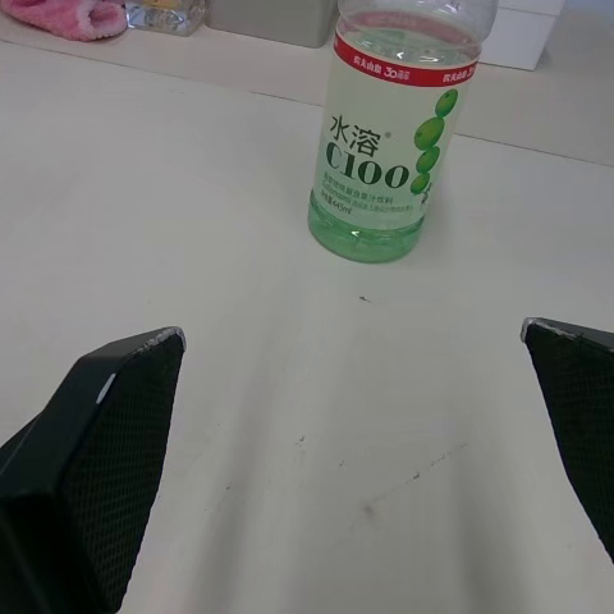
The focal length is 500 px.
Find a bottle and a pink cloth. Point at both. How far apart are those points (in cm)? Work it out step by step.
Bottle: pixel (404, 54), depth: about 19.5 cm
Pink cloth: pixel (74, 19), depth: about 40.1 cm
Offset in the image plane: about 26.3 cm
Depth offset = 40.1 - 19.5 = 20.6 cm
Straight-line distance = sqrt(offset in the image plane^2 + depth offset^2) = sqrt(26.3^2 + 20.6^2) = 33.4 cm
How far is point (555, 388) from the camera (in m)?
0.092
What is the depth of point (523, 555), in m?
0.166
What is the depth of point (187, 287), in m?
0.234
